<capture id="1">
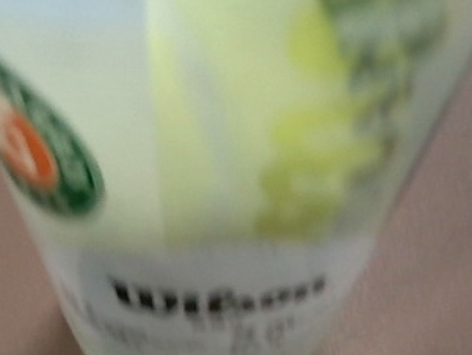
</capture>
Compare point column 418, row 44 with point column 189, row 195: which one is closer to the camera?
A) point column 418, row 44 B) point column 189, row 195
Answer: B
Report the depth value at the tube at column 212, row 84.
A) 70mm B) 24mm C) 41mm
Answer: A
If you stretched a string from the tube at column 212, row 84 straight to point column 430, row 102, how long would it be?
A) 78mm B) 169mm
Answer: B
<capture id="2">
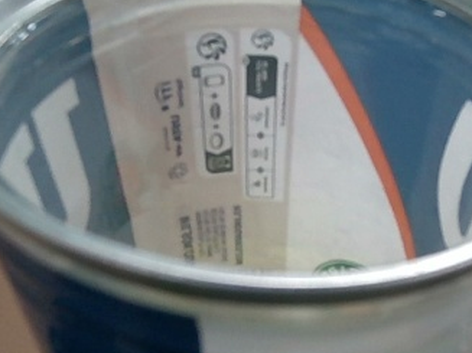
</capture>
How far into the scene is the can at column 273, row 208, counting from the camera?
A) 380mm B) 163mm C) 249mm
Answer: B
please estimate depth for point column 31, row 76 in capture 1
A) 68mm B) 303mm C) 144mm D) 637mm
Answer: A
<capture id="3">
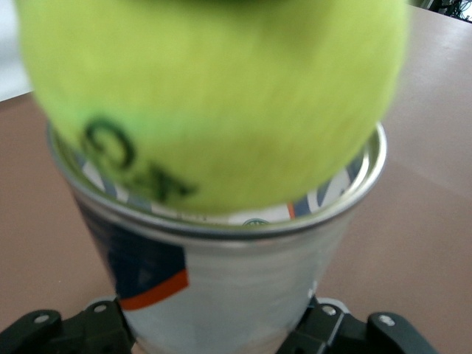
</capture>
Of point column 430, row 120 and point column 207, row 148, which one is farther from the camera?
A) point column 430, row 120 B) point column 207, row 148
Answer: A
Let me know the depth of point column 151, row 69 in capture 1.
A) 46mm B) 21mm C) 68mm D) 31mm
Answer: C
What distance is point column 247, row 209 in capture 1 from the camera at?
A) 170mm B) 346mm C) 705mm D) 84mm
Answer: D
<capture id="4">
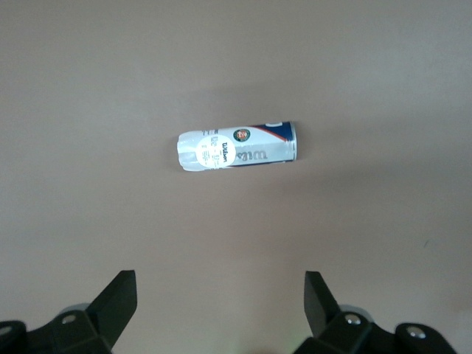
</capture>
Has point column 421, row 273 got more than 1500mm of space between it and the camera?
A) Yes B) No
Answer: B
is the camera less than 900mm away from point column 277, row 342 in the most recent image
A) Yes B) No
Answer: A
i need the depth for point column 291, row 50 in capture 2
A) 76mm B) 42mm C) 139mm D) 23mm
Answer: C
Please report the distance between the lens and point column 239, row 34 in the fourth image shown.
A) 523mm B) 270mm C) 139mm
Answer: A
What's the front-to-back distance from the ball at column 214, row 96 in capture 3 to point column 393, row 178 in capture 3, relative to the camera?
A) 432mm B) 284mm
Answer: B
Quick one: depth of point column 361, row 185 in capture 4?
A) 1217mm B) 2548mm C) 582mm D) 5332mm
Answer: C
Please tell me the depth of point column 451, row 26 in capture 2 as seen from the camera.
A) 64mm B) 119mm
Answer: B
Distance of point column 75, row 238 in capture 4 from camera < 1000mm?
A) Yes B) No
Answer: A
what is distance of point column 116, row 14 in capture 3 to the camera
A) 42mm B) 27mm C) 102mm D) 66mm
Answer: D
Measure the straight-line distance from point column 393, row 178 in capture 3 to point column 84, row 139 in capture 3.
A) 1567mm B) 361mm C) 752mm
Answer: B
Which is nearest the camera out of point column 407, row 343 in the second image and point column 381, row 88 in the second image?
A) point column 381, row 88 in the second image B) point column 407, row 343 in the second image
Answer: B
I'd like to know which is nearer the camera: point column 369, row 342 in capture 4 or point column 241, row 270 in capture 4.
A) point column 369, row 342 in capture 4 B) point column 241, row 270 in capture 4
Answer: A
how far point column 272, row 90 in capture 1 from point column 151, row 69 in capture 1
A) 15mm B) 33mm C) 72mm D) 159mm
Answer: A
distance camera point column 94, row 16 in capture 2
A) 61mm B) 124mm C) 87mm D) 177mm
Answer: B
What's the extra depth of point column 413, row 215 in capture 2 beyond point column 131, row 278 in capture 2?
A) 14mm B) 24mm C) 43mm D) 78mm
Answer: D
